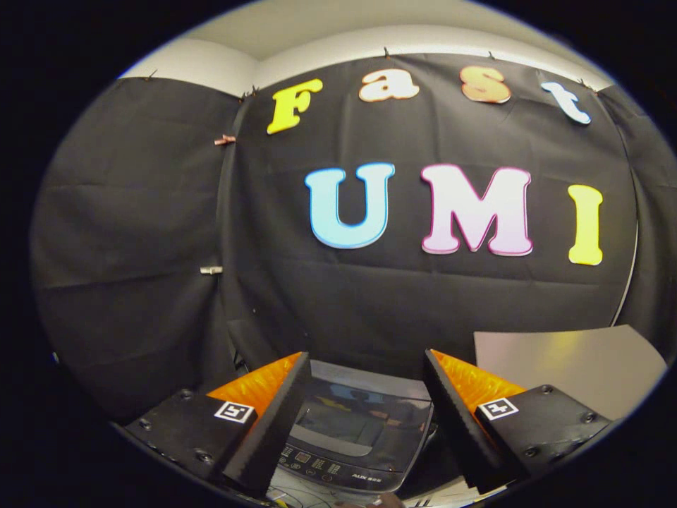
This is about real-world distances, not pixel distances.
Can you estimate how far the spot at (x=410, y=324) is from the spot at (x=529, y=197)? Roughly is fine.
~616 millimeters
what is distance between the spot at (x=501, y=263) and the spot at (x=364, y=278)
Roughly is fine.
Estimated: 450 millimeters.
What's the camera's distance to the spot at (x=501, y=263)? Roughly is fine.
Its depth is about 564 millimeters.
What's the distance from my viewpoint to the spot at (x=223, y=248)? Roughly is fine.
Maybe 987 millimeters.
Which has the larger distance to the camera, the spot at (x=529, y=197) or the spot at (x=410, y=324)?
It would be the spot at (x=410, y=324).
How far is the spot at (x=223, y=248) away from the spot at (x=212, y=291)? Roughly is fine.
approx 237 millimeters
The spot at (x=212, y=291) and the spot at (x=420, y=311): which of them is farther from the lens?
The spot at (x=212, y=291) is further away.
